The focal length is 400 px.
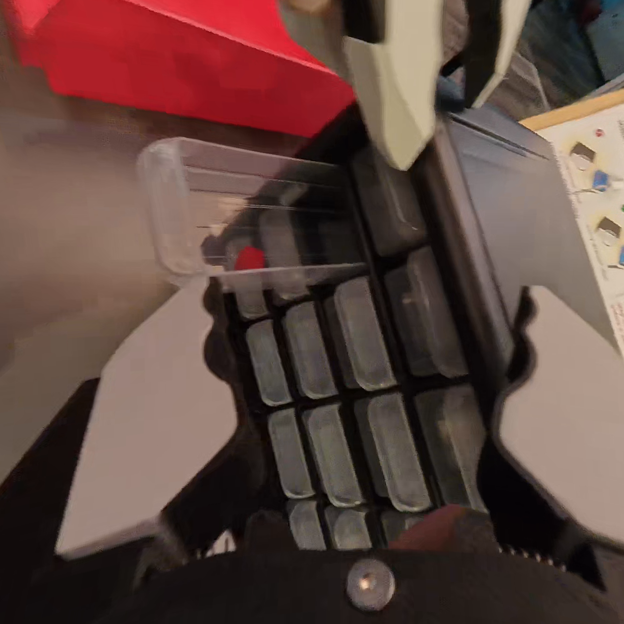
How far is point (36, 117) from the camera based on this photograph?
282mm

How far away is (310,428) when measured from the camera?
227 mm

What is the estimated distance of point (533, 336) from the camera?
91mm

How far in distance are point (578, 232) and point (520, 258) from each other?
0.107 meters

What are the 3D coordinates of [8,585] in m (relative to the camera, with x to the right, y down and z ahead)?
(-0.039, 0.035, 0.058)

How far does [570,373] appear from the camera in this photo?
8.0 cm

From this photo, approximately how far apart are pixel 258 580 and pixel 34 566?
0.032 m

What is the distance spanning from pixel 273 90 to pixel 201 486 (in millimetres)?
322

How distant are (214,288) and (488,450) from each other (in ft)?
0.291

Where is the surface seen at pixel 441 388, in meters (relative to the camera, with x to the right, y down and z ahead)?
(0.059, 0.035, 0.173)

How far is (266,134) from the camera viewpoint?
39.1 cm

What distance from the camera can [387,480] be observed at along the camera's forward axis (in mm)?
188

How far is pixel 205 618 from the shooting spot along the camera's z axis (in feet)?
0.159

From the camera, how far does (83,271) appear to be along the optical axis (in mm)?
274

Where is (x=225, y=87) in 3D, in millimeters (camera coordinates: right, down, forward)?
(-60, -165, 305)

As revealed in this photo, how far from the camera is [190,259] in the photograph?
15.4 cm
